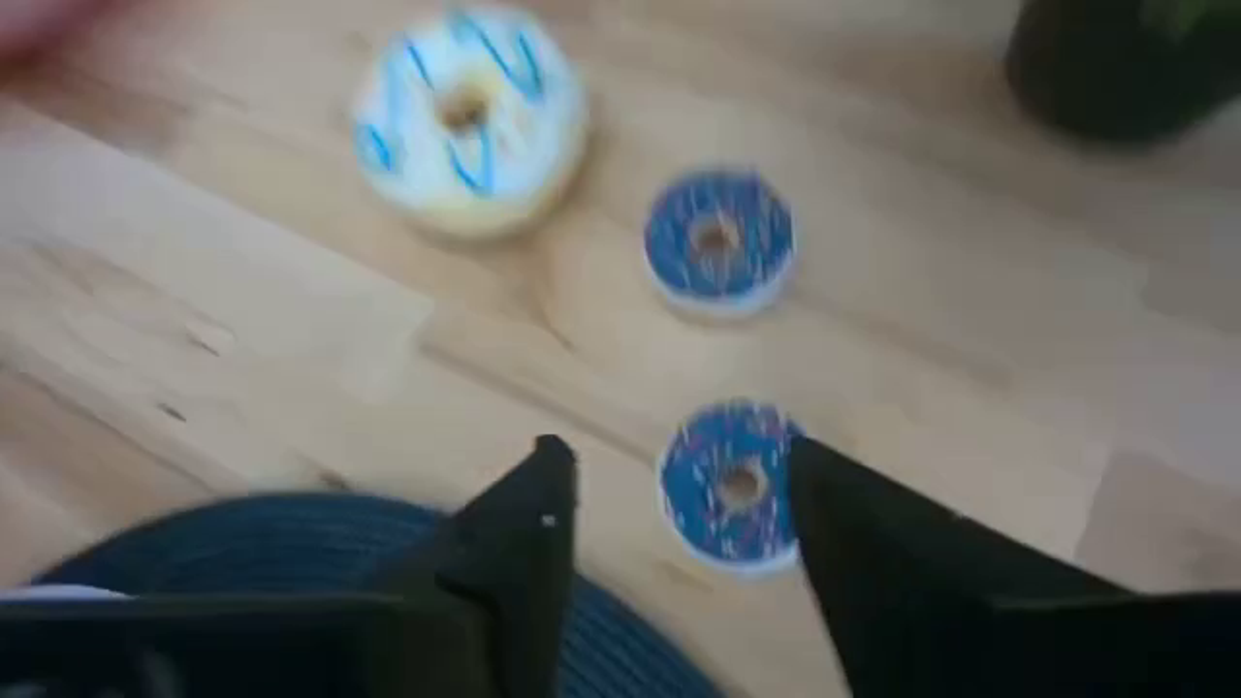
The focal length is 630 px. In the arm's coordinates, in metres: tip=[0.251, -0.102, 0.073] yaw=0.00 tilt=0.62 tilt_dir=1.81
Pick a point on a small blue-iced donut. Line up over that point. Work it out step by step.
Small blue-iced donut: pixel (724, 483)
Where the gripper would land: (704, 480)
Gap right in the picture ≈ 0.006 m
Gap up in the picture ≈ -0.001 m
Picture right, in the arm's axes = (cos(yaw), sin(yaw)) = (cos(0.00), sin(0.00)) = (1.000, 0.000)
Picture up, in the arm's axes = (-sin(yaw), cos(yaw)) = (0.000, 1.000)
Move = gap right × picture right + gap up × picture up = 0.006 × (1.000, 0.000) + (-0.001) × (0.000, 1.000) = (0.006, -0.001) m
Target = tip + move = (0.251, -0.102) + (0.006, -0.001) = (0.257, -0.103) m
Distance to move = √(0.006² + (-0.001)²) = 0.006 m
Lined up before moving (within 0.02 m)? 0.006 < 0.02, so yes
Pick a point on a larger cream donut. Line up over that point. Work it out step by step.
Larger cream donut: pixel (470, 117)
Where the gripper would land: (704, 480)
Gap right in the picture ≈ -0.073 m
Gap up in the picture ≈ 0.117 m
Picture right, in the arm's axes = (cos(yaw), sin(yaw)) = (cos(0.00), sin(0.00)) = (1.000, 0.000)
Picture up, in the arm's axes = (-sin(yaw), cos(yaw)) = (0.000, 1.000)
Move = gap right × picture right + gap up × picture up = -0.073 × (1.000, 0.000) + 0.117 × (0.000, 1.000) = (-0.073, 0.117) m
Target = tip + move = (0.251, -0.102) + (-0.073, 0.117) = (0.178, 0.015) m
Distance to move = √((-0.073)² + 0.117²) = 0.138 m
Lined up before moving (within 0.02 m)? 0.138 ≥ 0.02, so no
